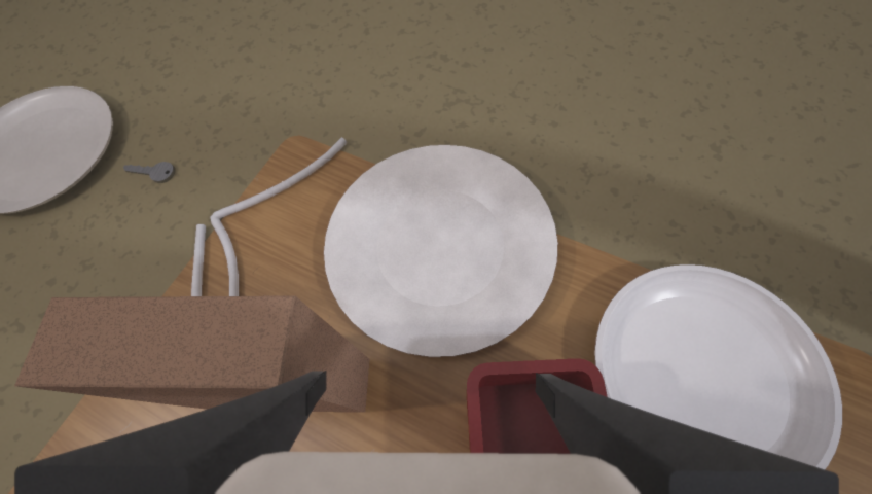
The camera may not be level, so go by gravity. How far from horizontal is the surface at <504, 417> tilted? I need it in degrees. roughly 0°
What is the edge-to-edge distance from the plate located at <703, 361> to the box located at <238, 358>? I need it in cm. roughly 14.8 centimeters
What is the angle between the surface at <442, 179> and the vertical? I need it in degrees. roughly 65°
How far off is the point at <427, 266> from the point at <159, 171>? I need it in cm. roughly 25.7 centimeters
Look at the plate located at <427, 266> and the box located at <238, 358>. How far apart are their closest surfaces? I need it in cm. roughly 1.2 centimeters
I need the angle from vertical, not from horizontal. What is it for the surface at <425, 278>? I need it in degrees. roughly 90°
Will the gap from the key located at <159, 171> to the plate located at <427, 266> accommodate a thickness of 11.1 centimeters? yes
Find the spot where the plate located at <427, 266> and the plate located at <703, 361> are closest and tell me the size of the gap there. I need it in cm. roughly 3.9 centimeters
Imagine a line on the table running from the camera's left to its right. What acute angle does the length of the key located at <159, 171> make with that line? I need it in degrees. roughly 20°
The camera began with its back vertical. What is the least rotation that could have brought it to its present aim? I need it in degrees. roughly 65°
